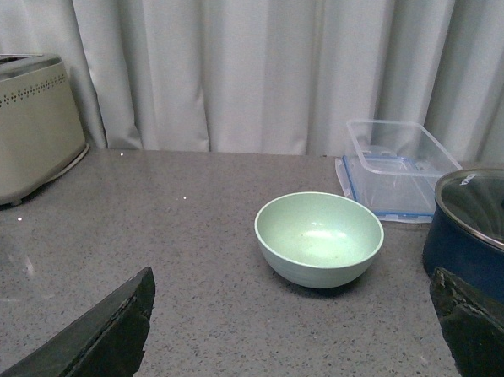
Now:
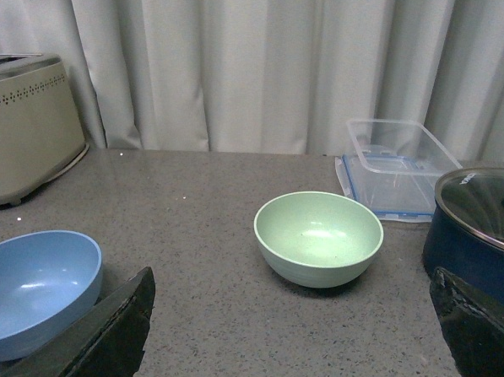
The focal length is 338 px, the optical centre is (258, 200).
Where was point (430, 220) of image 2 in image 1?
[430, 221]
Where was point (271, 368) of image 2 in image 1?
[272, 368]
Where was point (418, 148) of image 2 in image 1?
[418, 148]
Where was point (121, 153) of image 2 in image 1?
[121, 154]
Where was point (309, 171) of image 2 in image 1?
[309, 172]
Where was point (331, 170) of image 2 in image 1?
[331, 171]
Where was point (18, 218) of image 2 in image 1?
[19, 218]
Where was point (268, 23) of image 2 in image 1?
[268, 24]
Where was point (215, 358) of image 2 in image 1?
[216, 358]
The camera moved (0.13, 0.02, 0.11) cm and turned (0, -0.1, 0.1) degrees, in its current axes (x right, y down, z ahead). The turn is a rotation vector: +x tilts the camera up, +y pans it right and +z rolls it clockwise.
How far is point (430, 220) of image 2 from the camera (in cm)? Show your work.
Match in image 1: (430, 221)
Lens distortion: small
With the camera's turn undone = (430, 221) rotated by (0, 0.1, -0.1) degrees = (431, 221)
Parallax in x = 431 - 430 = 1 px, too small to triangulate
Depth: about 45.8 cm
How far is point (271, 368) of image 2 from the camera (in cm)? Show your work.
Match in image 1: (272, 368)
Lens distortion: small
With the camera's turn undone = (272, 368) rotated by (0, 0.1, -0.1) degrees = (273, 368)
Parallax in x = 273 - 271 = 2 px, too small to triangulate
Depth: about 27.8 cm
